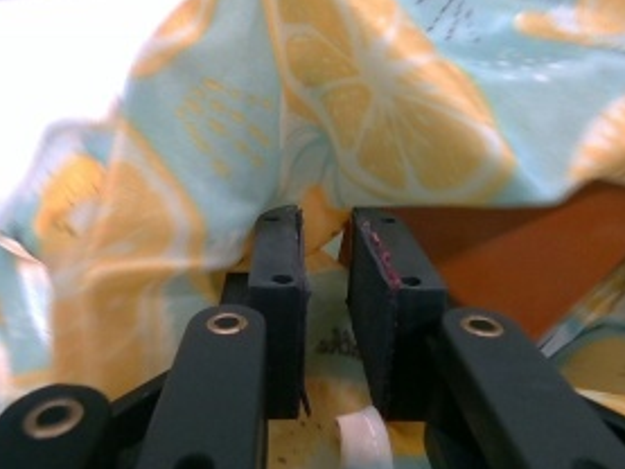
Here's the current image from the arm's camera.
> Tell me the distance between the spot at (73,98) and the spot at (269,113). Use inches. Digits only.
6.4
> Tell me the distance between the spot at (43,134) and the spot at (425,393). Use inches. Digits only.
7.9
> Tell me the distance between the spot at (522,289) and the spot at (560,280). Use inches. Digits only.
0.7
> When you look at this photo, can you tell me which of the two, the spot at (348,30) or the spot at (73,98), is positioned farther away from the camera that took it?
spot at (73,98)
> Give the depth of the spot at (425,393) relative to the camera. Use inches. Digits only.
3.2
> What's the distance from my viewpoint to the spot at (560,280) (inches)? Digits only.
5.1
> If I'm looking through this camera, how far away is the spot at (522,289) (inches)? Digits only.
4.7
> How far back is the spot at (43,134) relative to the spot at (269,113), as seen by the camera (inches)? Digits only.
3.8
